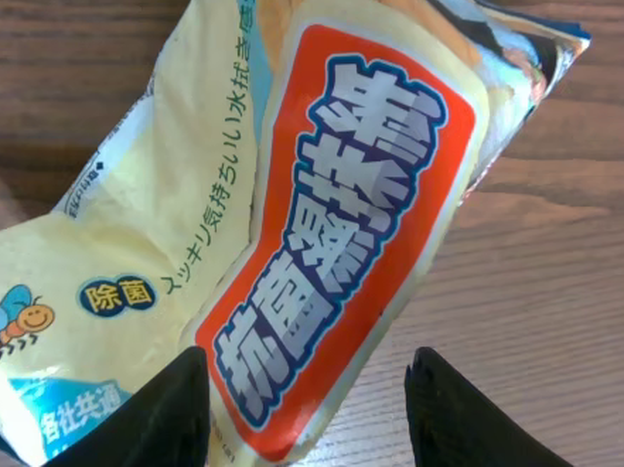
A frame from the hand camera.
If I'm looking through this camera, how far away is the packet? Use centimeters.
8.8

Which direction, up or down in its own view, must the hand go to point right at the packet?
up

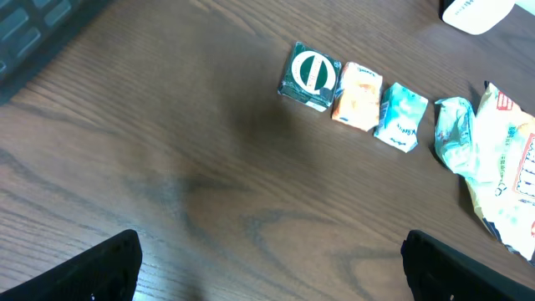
If I'm looking through this camera, how far away is the teal tissue packet @ x=404, y=104? Use centimeters.
33.2

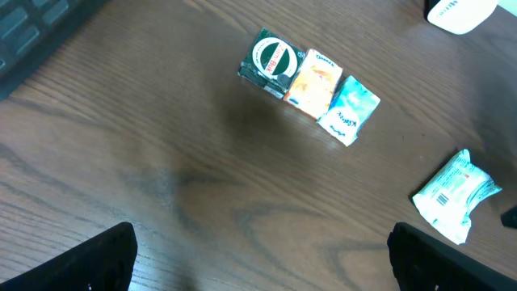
If I'm looking through this camera, how far away is the green packet? Use centimeters.
30.6

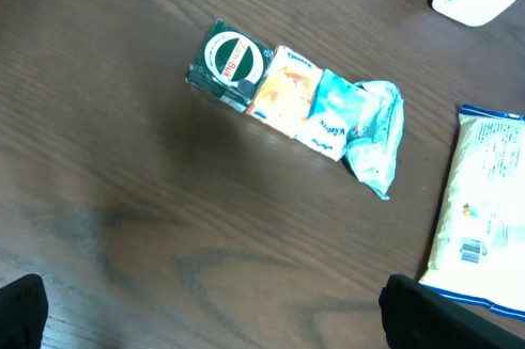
If I'm looking through this camera, how far away is the small barcode? Use centimeters.
34.5

